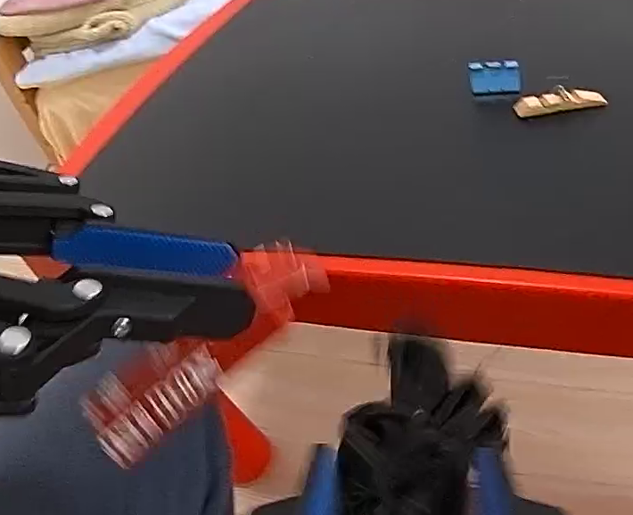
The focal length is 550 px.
Tell me the distance from the camera to the spot at [428, 153].
(1) 45.8 centimetres
(2) 67.5 centimetres
(3) 31.1 centimetres
(3) 31.1 centimetres
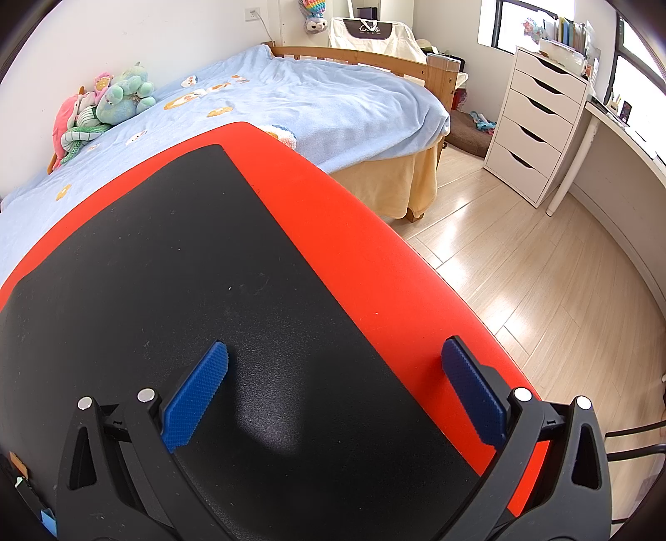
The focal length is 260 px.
Tell me the distance from the camera to the spot at [391, 409].
(1) 6.5 centimetres
(2) 9.5 centimetres
(2) 9.5 centimetres
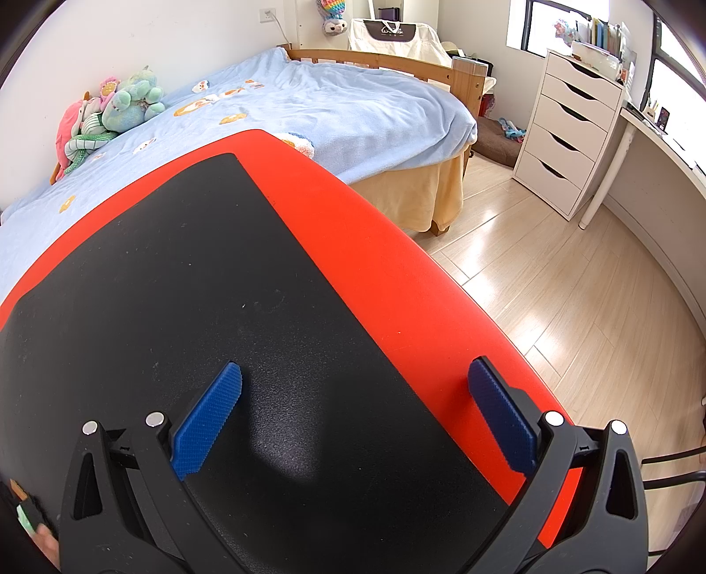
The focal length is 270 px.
Tell me the distance from the camera to the spot at [326, 60].
(1) 52.5 centimetres
(2) 78.9 centimetres
(2) 78.9 centimetres
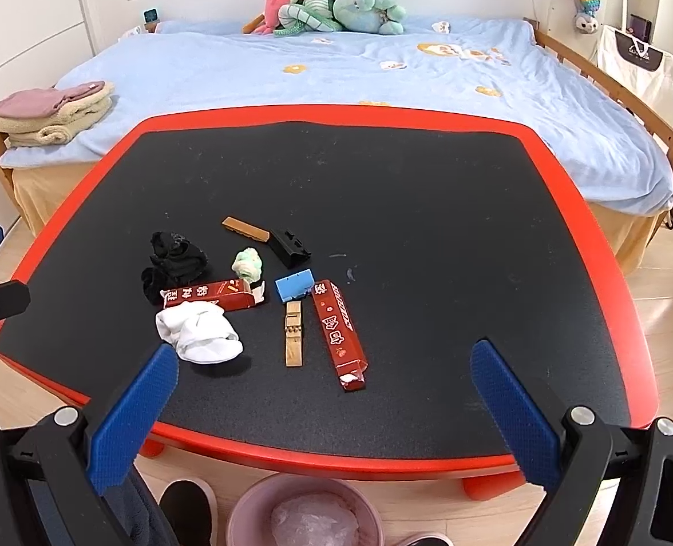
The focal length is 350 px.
Tell me the distance from the camera to the spot at [337, 89].
(1) 34.5 centimetres
(2) 158.2 centimetres
(3) 73.9 centimetres
(4) 338.5 centimetres
(3) 73.9 centimetres
